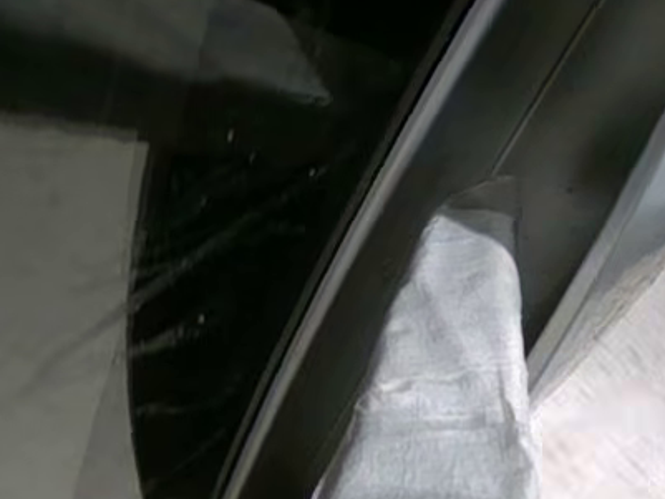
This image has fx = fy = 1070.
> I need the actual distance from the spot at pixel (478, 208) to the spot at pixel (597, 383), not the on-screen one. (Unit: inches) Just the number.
8.6
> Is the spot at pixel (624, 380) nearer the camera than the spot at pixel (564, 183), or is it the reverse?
spot at pixel (564, 183)
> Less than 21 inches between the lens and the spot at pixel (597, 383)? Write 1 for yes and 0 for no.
1
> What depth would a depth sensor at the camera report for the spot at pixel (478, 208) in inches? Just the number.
5.1
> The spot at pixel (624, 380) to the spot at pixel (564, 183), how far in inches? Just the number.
8.9
